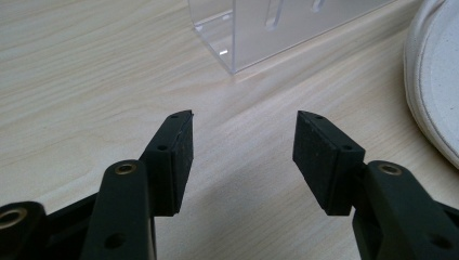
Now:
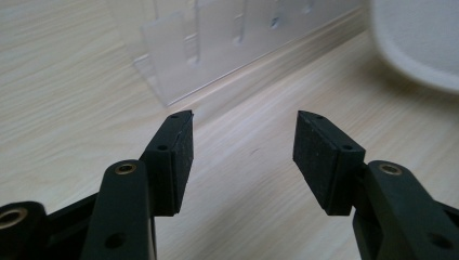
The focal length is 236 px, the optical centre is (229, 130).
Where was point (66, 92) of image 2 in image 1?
[126, 52]
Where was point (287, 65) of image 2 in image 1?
[361, 39]
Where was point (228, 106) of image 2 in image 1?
[298, 78]
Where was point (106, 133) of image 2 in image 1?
[170, 97]
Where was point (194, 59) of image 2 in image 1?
[272, 21]
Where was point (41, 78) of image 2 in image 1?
[100, 37]
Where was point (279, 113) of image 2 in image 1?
[355, 89]
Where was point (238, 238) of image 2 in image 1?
[317, 217]
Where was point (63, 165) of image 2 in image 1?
[128, 125]
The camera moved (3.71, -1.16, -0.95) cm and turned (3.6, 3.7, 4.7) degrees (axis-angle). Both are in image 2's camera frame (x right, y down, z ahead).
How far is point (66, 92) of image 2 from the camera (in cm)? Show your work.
Match in image 1: (126, 52)
Lens distortion: small
With the camera's turn undone = (126, 52) rotated by (-3.6, -3.7, -4.7) degrees = (104, 75)
Shift in x = 104 - 66 = 38 px
Pixels from centre = 104 - 229 = -125 px
Depth = (focal length * move right - pixels from centre * move ahead) / shift = (236 * 3.71 - (-125) * (-0.95)) / 38 = (875.56 - 118.75) / 38 = 756.81 / 38 = 19.9 cm
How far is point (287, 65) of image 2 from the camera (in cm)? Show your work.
Match in image 1: (361, 39)
Lens distortion: small
With the camera's turn undone = (361, 39) rotated by (-3.6, -3.7, -4.7) degrees = (332, 49)
Shift in x = 332 - 287 = 45 px
Pixels from centre = 332 - 229 = 103 px
Depth = (focal length * move right - pixels from centre * move ahead) / shift = (236 * 3.71 - 103 * (-0.95)) / 45 = (875.56 - (-97.85)) / 45 = 973.41 / 45 = 21.6 cm
